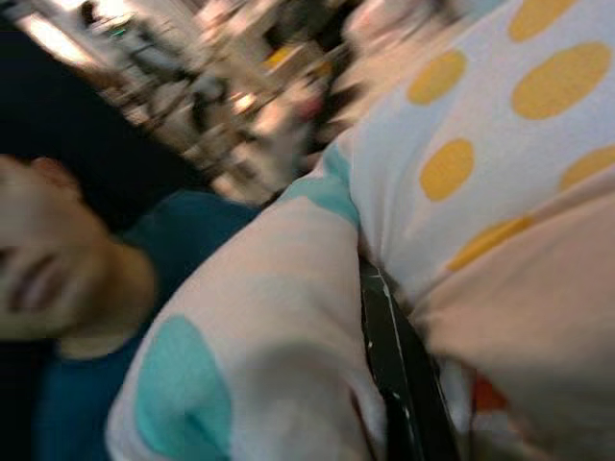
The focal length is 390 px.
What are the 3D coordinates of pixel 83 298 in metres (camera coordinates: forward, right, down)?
(0.326, -0.190, 0.056)

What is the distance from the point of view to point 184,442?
0.06m

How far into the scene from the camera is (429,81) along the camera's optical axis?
0.294ft

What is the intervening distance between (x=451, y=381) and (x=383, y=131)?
0.201 feet

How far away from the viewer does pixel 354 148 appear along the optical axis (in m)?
0.11

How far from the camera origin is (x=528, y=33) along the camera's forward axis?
0.242 feet

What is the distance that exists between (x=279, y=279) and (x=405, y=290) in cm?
3.0

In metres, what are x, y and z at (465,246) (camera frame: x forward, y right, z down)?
(0.070, 0.028, 0.003)

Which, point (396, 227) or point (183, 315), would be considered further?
point (396, 227)

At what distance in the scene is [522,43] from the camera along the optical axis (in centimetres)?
7.4

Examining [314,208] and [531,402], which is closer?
[531,402]

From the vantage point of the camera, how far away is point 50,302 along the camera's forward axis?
12.23 inches

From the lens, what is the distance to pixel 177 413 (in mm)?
55

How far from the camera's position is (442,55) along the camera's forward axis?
0.09m

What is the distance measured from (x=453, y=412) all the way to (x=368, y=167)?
0.06 m

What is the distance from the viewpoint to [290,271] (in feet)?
0.22

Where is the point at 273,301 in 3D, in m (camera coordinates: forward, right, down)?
(0.061, -0.006, 0.011)

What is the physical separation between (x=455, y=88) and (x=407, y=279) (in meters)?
0.04

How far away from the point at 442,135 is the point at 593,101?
2.7cm
